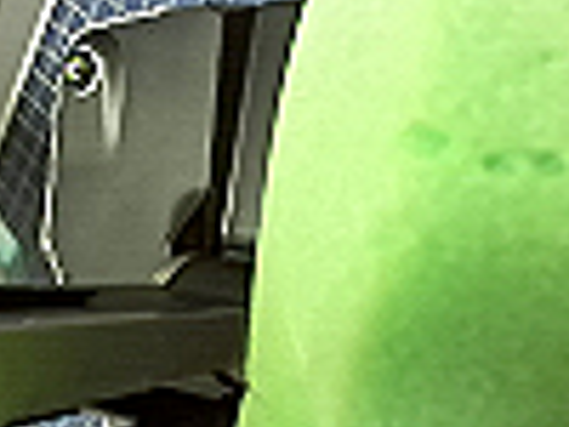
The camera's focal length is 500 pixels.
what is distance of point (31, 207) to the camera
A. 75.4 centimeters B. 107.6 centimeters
B

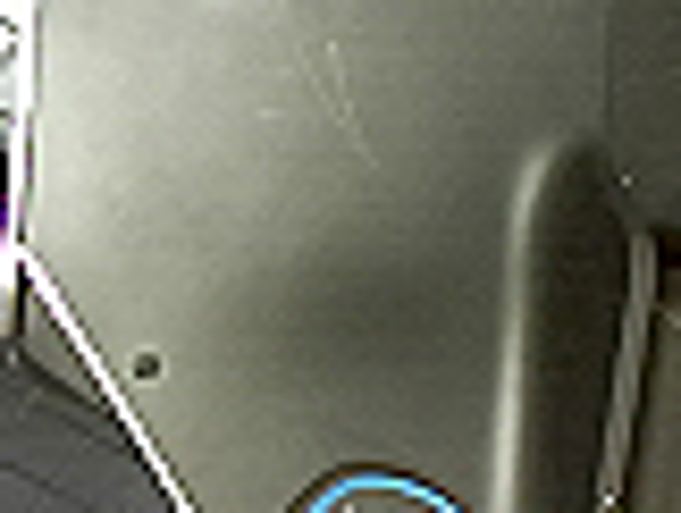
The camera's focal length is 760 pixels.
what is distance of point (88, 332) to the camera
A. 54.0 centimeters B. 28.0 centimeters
B

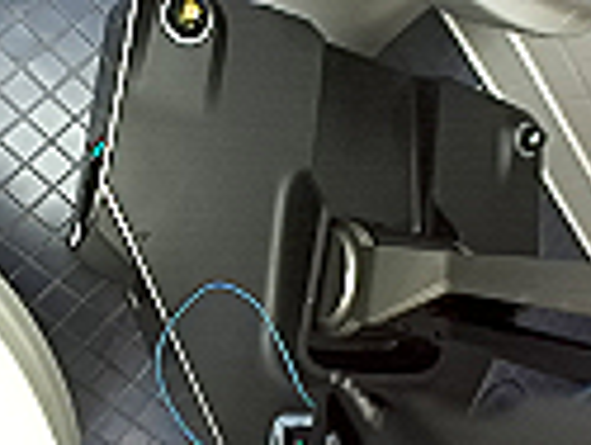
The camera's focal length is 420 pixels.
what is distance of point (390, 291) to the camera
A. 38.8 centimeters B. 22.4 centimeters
A

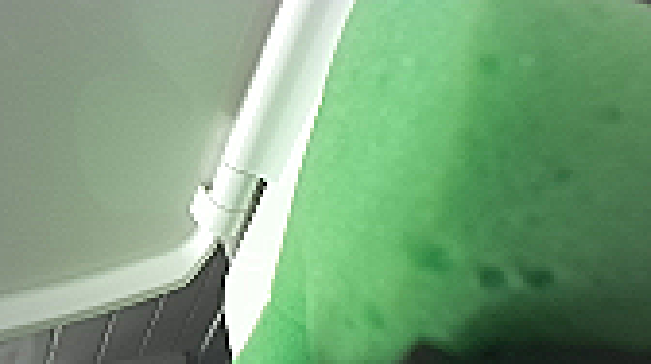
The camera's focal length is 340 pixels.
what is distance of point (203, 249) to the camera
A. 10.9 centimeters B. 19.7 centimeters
B

